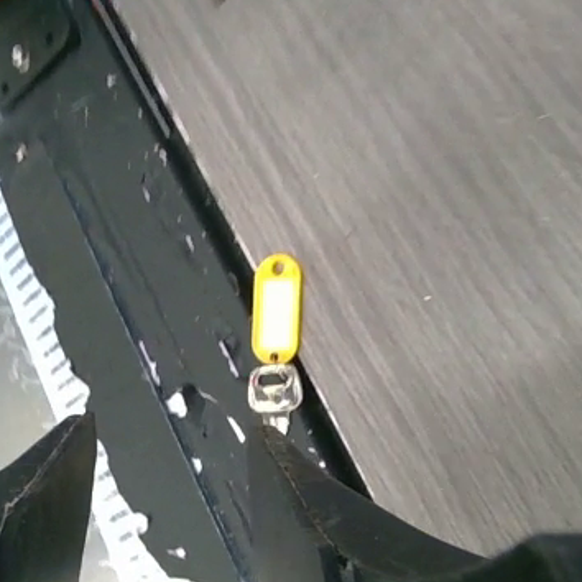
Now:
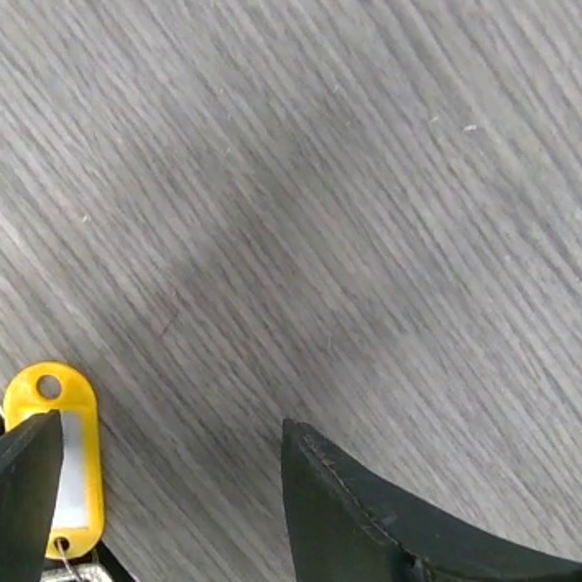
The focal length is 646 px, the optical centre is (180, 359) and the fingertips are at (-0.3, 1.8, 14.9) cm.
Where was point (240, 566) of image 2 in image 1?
[373, 380]
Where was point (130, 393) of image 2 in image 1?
[325, 269]
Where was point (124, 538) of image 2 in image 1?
[309, 354]
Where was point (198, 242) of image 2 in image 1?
[373, 187]
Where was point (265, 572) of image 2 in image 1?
[388, 386]
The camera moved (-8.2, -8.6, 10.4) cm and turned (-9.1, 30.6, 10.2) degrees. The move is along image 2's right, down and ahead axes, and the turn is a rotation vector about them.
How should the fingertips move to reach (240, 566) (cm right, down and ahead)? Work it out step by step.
In image 1: (373, 380)
Lens distortion: small
With the camera's turn undone = (373, 380) rotated by (9.1, -30.6, -10.2) degrees = (12, 272)
Shift in y = 272 - 566 = -294 px
Pixels from centre = 272 - 359 = -87 px
Depth = (focal length · move down - pixels from centre · move ahead) / shift = (646 · (-8.6) - (-87) · 10.4) / (-294) = (-5555.6 - (-904.8)) / (-294) = -4650.8 / (-294) = 15.8 cm
Right of the camera = (x - centre x) · depth / focal length = (240 - 180) · 15.8 / 646 = 1.5 cm
Down from the camera = (y - centre y) · depth / focal length = (566 - 359) · 15.8 / 646 = 5.1 cm
Offset = (right, down, depth) - fingertips = (1.5, 5.1, 15.8) - (-0.3, 1.8, 14.9) = (1.8, 3.3, 0.9) cm
Between the fingers? no
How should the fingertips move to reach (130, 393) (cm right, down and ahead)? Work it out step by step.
In image 1: (325, 269)
Lens distortion: small
With the camera's turn undone = (325, 269) rotated by (9.1, -30.6, -10.2) degrees = (-60, 161)
Shift in y = 161 - 393 = -232 px
Pixels from centre = 161 - 359 = -198 px
Depth = (focal length · move down - pixels from centre · move ahead) / shift = (646 · (-8.6) - (-198) · 10.4) / (-232) = (-5555.6 - (-2059.2)) / (-232) = -3496.4 / (-232) = 15.1 cm
Right of the camera = (x - centre x) · depth / focal length = (130 - 180) · 15.1 / 646 = -1.2 cm
Down from the camera = (y - centre y) · depth / focal length = (393 - 359) · 15.1 / 646 = 0.8 cm
Offset = (right, down, depth) - fingertips = (-1.2, 0.8, 15.1) - (-0.3, 1.8, 14.9) = (-0.9, -1.0, 0.2) cm
Between the fingers? maybe
